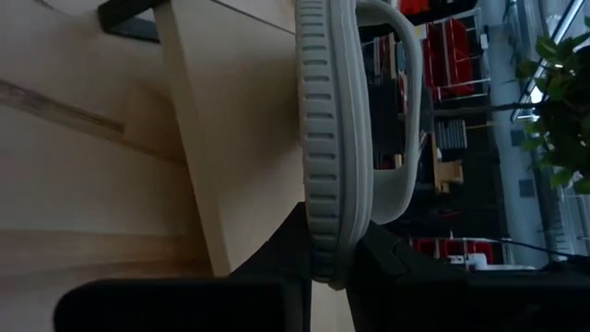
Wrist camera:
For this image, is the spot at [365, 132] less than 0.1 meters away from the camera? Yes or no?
yes
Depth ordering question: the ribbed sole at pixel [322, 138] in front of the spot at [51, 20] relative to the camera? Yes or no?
yes
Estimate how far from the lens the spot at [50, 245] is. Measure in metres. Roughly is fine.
about 0.11 meters
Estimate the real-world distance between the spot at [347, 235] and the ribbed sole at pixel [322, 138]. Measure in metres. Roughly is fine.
about 0.03 meters
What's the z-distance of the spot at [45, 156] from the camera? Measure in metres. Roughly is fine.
about 0.11 meters
